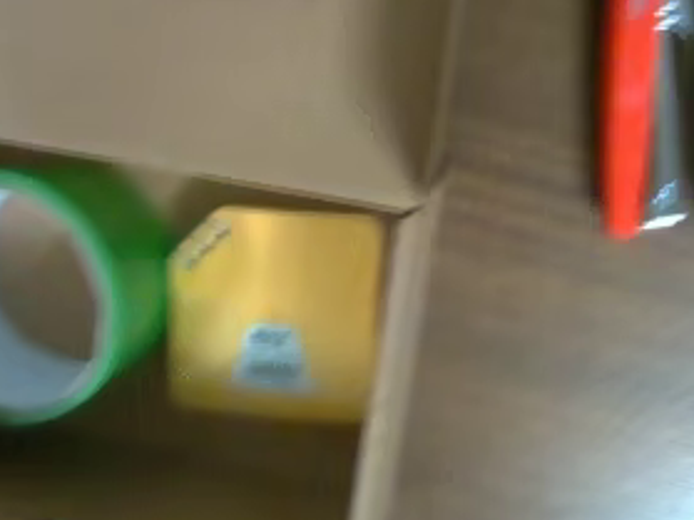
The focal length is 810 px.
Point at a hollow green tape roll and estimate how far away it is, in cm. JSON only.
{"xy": [8, 381], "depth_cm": 29.8}
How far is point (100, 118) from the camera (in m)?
0.21
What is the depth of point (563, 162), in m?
0.29
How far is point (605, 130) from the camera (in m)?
0.27
